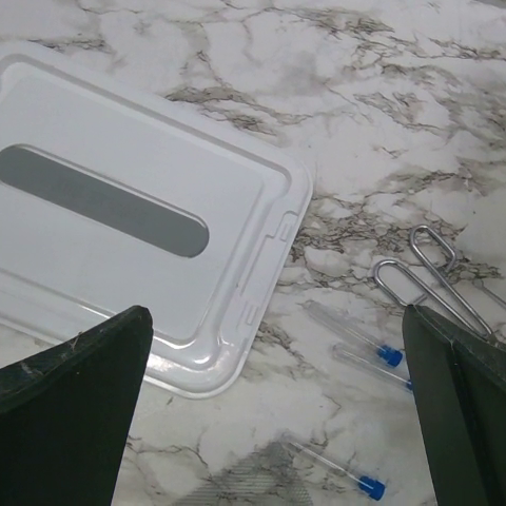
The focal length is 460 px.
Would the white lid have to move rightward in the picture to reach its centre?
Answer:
yes
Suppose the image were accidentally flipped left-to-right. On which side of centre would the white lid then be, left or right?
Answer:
right
